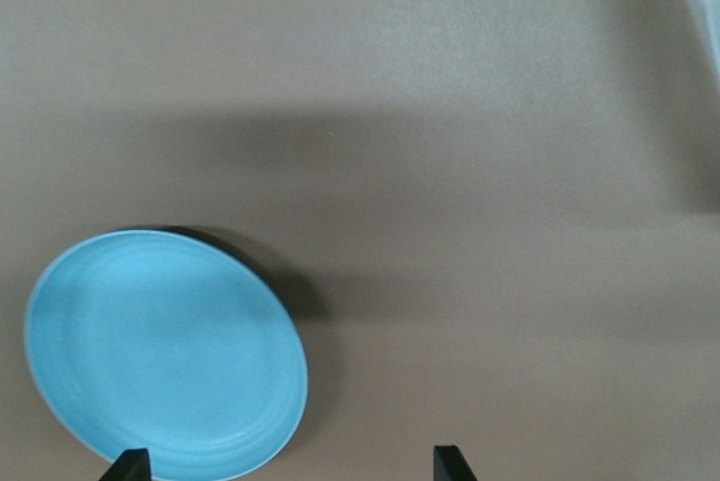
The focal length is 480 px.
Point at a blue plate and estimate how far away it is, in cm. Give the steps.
Pixel: (162, 349)
Edges: (30, 300), (302, 409)
Size in the image = √((302 − 30)² + (409 − 300)²) = 293 px
Actual size ≈ 20.5 cm
Depth = focal length × actual size ÷ size in the image = 480 × 20.5 ÷ 293 = 33.6 cm
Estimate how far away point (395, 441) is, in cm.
35.9
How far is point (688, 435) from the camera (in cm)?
32.8
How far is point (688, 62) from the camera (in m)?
0.249
